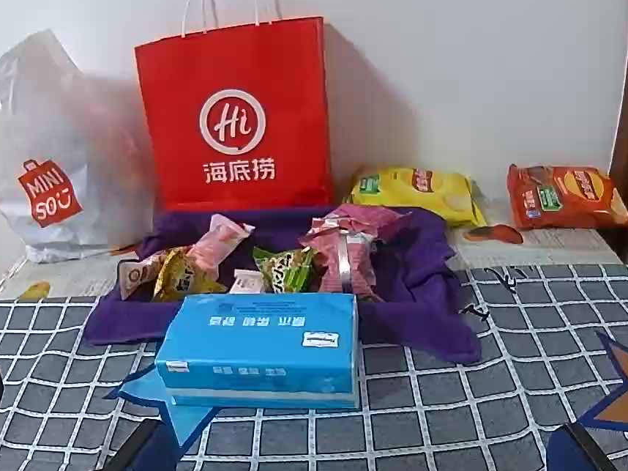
The nearer to the camera, of the blue pack seen at 229,349 and the purple cloth seen at 416,312, is the blue pack.
Width-wise, the blue pack seen at 229,349 comes in at 92 millimetres.
The nearer to the camera, of the green snack packet and the red paper bag seen at 237,117, is the green snack packet.
